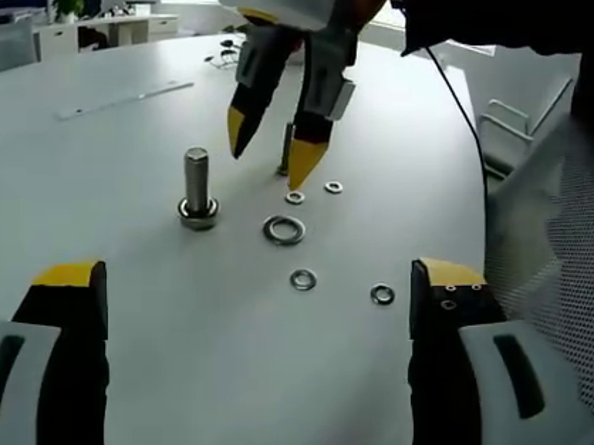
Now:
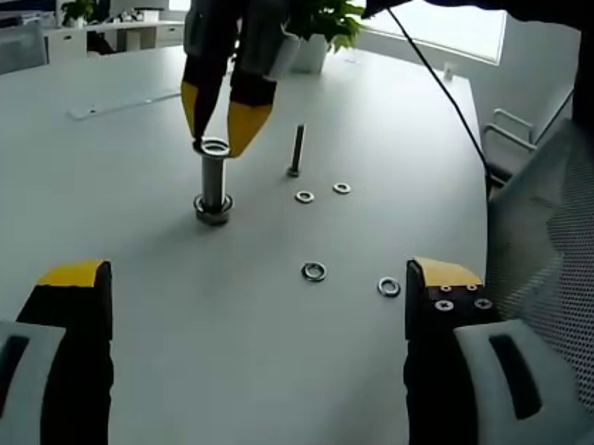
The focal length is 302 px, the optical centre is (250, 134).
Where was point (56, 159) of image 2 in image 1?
[46, 162]
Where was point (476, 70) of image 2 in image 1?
[471, 60]
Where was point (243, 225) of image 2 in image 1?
[231, 228]
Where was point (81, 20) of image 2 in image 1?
[72, 16]
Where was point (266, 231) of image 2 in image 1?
[257, 232]
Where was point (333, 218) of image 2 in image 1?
[325, 218]
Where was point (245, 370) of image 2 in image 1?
[236, 377]
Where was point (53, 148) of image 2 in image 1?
[43, 150]
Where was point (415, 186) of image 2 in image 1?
[410, 183]
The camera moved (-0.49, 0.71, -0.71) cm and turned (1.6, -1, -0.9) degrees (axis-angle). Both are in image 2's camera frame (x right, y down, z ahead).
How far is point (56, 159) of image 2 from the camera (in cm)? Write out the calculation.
In image 1: (46, 162)
Lens distortion: too large to triangulate
Depth by eye ≈ 31.8 cm
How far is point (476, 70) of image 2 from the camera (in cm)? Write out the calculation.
In image 1: (471, 60)
Lens distortion: too large to triangulate
Depth by eye ≈ 182.7 cm
